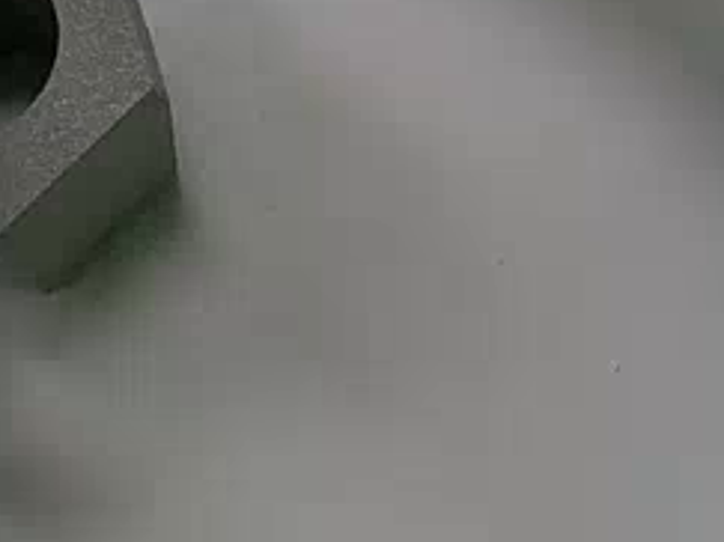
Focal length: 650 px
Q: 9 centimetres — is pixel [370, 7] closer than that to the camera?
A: No.
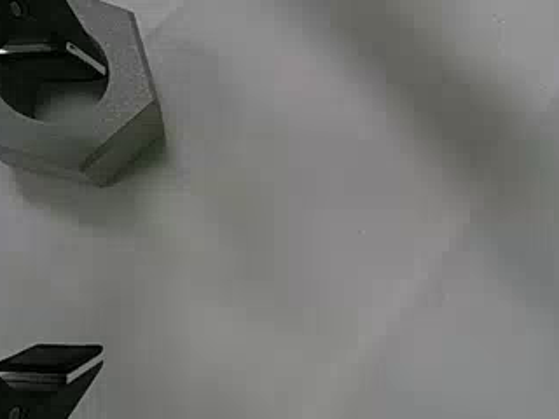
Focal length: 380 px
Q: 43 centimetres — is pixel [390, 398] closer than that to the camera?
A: Yes.
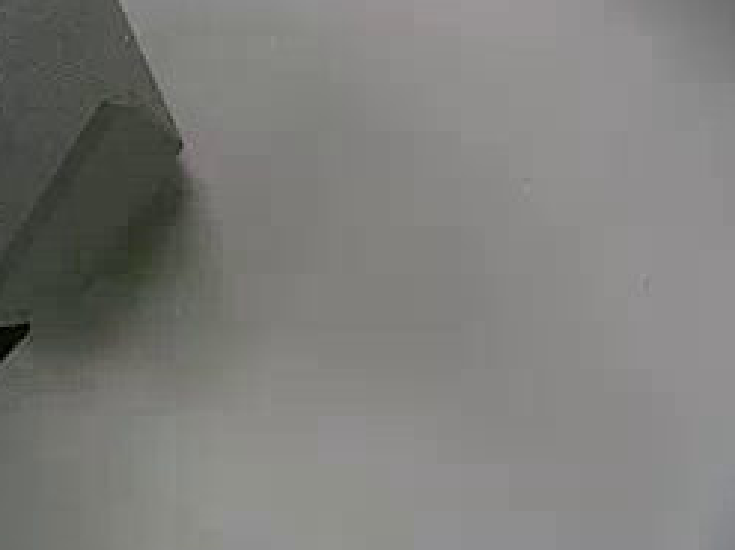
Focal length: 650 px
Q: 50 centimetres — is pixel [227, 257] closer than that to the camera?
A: Yes.
